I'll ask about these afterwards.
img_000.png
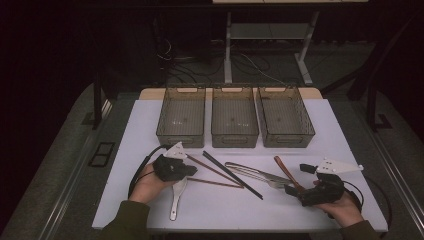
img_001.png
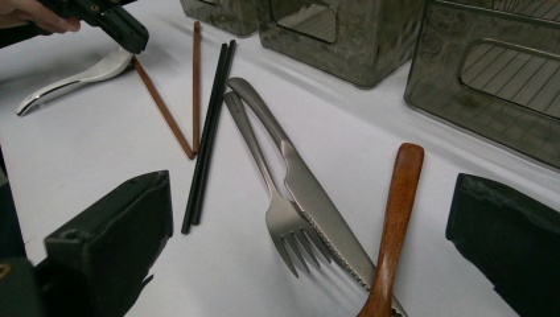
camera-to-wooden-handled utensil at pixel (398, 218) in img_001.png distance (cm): 15.5
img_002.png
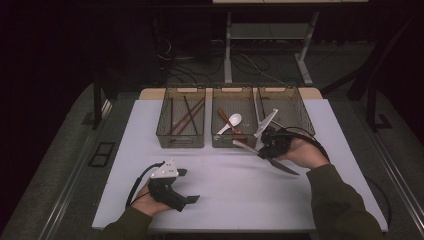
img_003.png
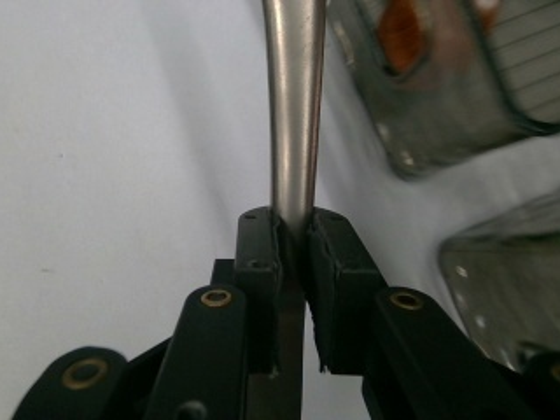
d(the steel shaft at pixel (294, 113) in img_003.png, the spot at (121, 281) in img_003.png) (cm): 11.2
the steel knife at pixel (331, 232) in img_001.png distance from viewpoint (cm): 15.8
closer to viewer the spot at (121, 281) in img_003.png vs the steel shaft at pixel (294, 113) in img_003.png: steel shaft at pixel (294, 113) in img_003.png
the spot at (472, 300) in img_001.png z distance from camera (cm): 13.0
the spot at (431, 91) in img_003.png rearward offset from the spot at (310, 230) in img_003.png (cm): 3.2
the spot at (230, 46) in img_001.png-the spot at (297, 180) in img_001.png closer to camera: spot at (297, 180) in img_001.png
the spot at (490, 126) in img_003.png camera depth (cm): 10.9
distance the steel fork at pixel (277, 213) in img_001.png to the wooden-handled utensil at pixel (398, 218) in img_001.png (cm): 6.8
